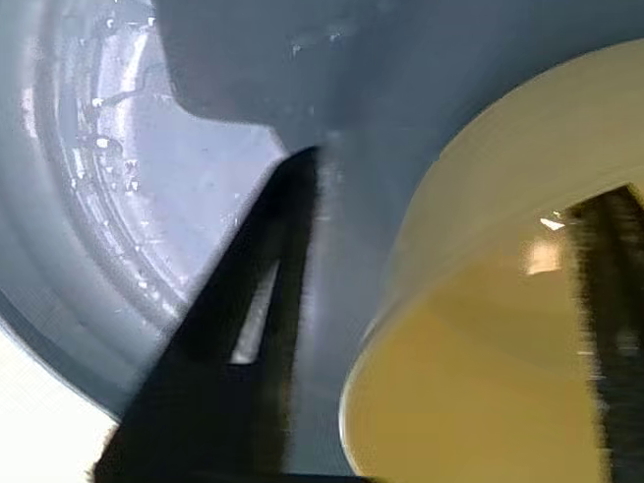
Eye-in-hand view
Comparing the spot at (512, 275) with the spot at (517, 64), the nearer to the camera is the spot at (517, 64).
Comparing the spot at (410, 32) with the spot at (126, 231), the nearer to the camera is the spot at (410, 32).
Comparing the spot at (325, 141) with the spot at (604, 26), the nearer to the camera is the spot at (604, 26).
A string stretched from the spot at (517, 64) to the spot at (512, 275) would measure 51 millimeters.
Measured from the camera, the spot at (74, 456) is 210 millimeters away.
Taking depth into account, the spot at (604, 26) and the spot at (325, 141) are 55 millimeters apart.
